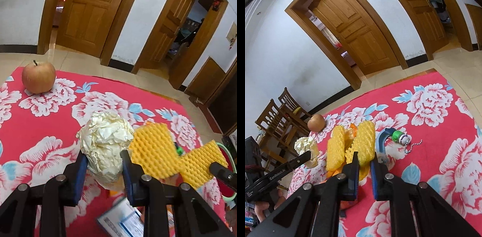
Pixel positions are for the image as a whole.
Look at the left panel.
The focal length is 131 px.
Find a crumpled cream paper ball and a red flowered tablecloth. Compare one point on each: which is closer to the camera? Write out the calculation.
Crumpled cream paper ball: at (105, 143), depth ≈ 9.9 cm
Red flowered tablecloth: at (22, 128), depth ≈ 18.0 cm
Depths: 9.9 < 18.0
Closer to the camera: crumpled cream paper ball
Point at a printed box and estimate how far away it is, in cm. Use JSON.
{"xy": [124, 227], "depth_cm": 11.4}
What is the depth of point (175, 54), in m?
2.717
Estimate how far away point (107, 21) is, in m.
1.353
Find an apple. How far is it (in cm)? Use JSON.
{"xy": [38, 77], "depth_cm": 20.5}
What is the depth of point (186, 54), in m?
1.695
